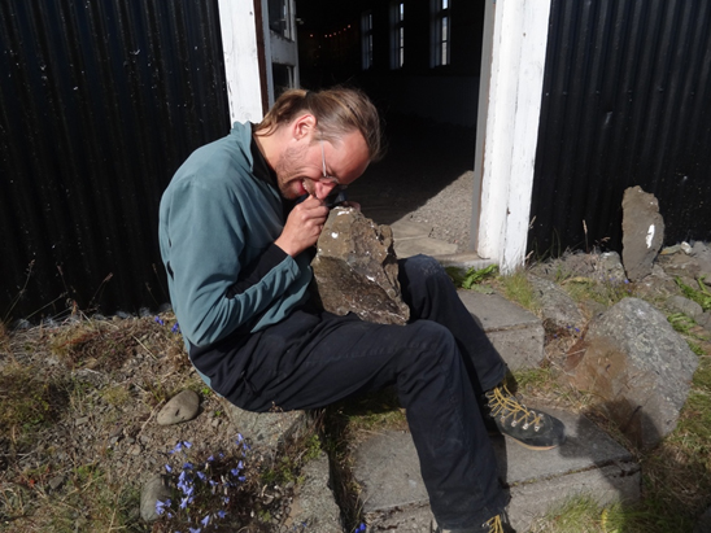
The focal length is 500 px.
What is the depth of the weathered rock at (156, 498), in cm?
177.1
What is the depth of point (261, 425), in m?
2.002
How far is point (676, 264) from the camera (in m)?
3.992
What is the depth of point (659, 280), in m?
3.717
